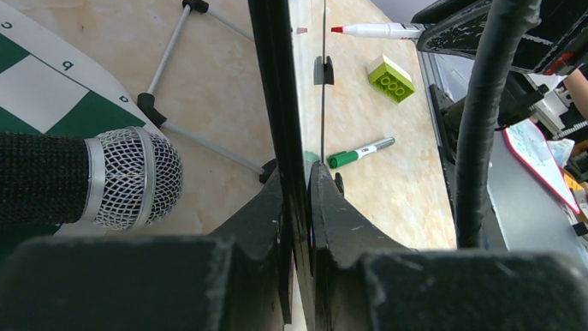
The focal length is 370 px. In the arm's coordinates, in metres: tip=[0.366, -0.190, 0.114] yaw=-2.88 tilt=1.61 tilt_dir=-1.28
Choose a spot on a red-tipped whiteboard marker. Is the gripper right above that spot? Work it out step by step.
Red-tipped whiteboard marker: pixel (391, 31)
Going straight down, the gripper lands at: (191, 259)
Error right in the image ≈ 0.054 m
Error up in the image ≈ 0.121 m
Image right, in the arm's axes = (cos(yaw), sin(yaw)) = (cos(-2.88), sin(-2.88)) = (-0.966, -0.259)
Image up, in the arm's axes = (-sin(yaw), cos(yaw)) = (0.259, -0.966)
Move = error right * image right + error up * image up = 0.054 * (-0.966, -0.259) + 0.121 * (0.259, -0.966) = (-0.021, -0.131) m
Goal = tip + move = (0.366, -0.190) + (-0.021, -0.131) = (0.345, -0.321) m
Length of the move = sqrt((-0.021)^2 + (-0.131)^2) = 0.133 m
Lined up (within 0.02 m)? 0.133 >= 0.02, so no
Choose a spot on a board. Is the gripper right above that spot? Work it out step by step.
Board: pixel (23, 86)
Going straight down, the gripper lands at: (191, 259)
Error right in the image ≈ -0.116 m
Error up in the image ≈ 0.063 m
Image right, in the arm's axes = (cos(yaw), sin(yaw)) = (cos(-2.88), sin(-2.88)) = (-0.966, -0.259)
Image up, in the arm's axes = (-sin(yaw), cos(yaw)) = (0.259, -0.966)
Move = error right * image right + error up * image up = -0.116 * (-0.966, -0.259) + 0.063 * (0.259, -0.966) = (0.128, -0.031) m
Goal = tip + move = (0.366, -0.190) + (0.128, -0.031) = (0.494, -0.221) m
Length of the move = sqrt(0.128^2 + (-0.031)^2) = 0.132 m
Lined up (within 0.02 m)? 0.132 >= 0.02, so no
